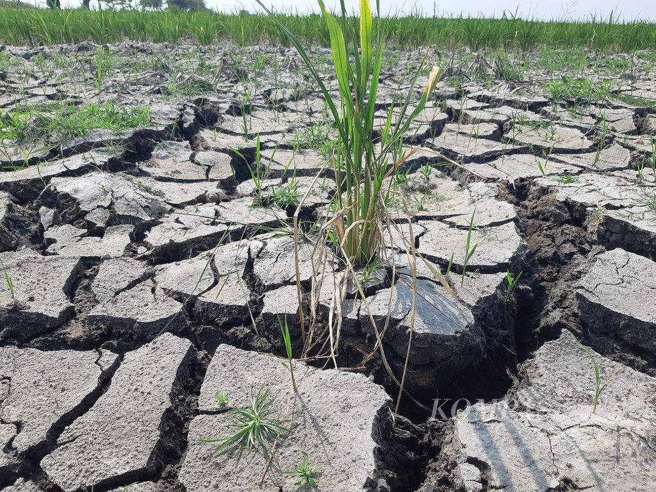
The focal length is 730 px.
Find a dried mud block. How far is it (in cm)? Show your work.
Pixel: (86, 243)
Edge pixels: (46, 241), (131, 241)
Size in pixels = 131 − 46 = 85 px
Actual size ≈ 14.5 cm
Depth = focal length × actual size / size in pixels = 730 × 14.5 / 85 = 124.5 cm
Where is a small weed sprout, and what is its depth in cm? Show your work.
Pixel: (251, 427)
Edge pixels: (214, 455), (271, 409)
Size in pixels = √((271 − 214)² + (455 − 409)²) = 73 px
Actual size ≈ 9.1 cm
Depth = focal length × actual size / size in pixels = 730 × 9.1 / 73 = 91.0 cm
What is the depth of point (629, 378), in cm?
100.5
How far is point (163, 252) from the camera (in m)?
1.244
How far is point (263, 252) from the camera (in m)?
1.214
